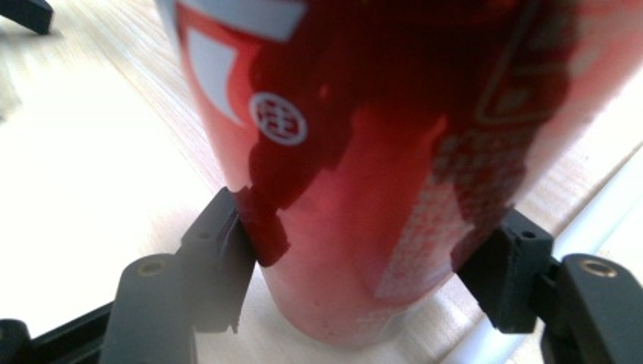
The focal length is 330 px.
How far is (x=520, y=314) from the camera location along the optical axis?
0.244 ft

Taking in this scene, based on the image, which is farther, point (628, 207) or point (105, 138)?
point (105, 138)

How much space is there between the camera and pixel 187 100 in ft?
0.633

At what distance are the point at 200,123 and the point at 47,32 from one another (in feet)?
0.551

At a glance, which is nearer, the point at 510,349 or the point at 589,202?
the point at 510,349

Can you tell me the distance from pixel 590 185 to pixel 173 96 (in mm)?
221

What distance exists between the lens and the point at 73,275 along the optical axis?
13.2 cm

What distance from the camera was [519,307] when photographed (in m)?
0.074

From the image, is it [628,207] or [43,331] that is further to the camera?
[628,207]

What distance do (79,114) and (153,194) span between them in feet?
0.276

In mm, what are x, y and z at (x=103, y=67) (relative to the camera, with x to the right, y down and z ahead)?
(-143, -75, 216)

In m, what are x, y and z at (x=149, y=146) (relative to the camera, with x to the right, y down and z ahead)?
(-0.090, -0.018, 0.173)

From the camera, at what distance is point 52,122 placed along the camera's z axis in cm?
18.7

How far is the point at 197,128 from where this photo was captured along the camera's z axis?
179mm

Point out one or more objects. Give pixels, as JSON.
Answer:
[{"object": "can", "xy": [364, 152]}]

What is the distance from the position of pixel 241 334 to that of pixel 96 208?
9.4cm

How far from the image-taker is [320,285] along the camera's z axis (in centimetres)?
6.9

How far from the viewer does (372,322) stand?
0.079 meters
